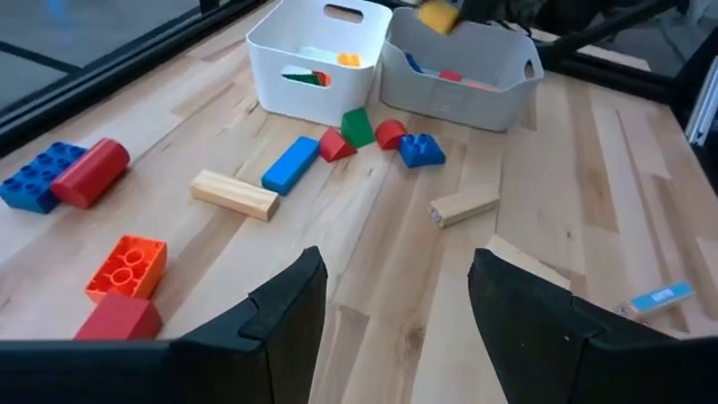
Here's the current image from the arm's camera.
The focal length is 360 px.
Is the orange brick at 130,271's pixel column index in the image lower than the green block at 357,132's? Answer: yes
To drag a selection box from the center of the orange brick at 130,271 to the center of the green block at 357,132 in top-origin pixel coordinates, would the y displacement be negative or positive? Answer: negative
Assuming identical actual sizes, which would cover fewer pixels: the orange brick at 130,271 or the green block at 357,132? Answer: the green block
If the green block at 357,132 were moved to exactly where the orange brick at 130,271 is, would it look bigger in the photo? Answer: yes
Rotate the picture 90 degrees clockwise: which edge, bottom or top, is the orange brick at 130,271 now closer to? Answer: top
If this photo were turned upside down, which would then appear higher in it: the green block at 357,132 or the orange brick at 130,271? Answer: the orange brick
